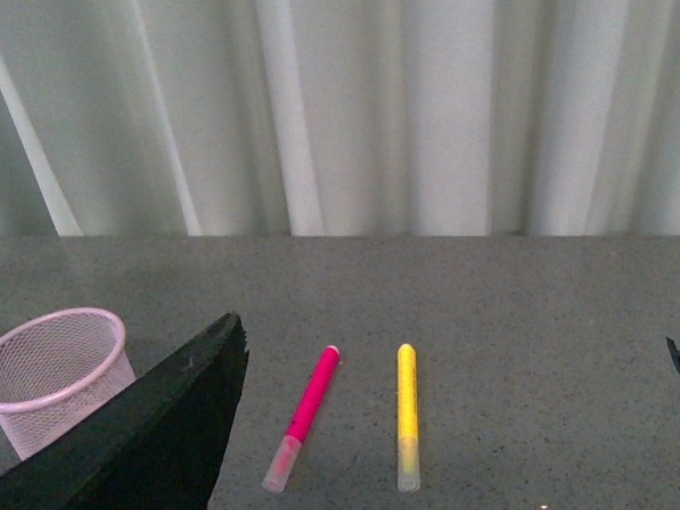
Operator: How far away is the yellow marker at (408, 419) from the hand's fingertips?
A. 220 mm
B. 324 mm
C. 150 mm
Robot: B
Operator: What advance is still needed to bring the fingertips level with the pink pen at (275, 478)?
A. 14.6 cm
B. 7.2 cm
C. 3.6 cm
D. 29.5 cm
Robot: A
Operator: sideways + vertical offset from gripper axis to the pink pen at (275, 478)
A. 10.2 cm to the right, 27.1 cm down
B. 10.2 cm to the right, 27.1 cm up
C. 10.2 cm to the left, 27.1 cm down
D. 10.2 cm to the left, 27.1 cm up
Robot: C
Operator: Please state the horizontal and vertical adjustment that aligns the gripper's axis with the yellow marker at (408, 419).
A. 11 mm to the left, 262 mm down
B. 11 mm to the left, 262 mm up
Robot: A
